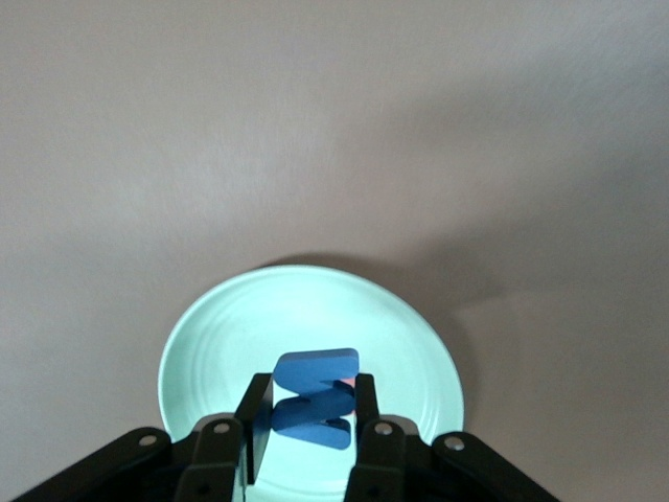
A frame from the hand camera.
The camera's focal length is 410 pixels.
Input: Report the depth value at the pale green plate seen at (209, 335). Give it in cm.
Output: 27.3
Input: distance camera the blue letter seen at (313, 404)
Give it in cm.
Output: 15.0
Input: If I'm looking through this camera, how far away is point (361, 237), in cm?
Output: 25.7
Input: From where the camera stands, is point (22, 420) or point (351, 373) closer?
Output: point (351, 373)
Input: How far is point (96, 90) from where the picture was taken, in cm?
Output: 25.1
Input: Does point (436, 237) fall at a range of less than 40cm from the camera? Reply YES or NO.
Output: YES
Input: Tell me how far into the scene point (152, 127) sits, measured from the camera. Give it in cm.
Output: 25.3
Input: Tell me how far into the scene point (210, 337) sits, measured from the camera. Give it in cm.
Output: 27.4
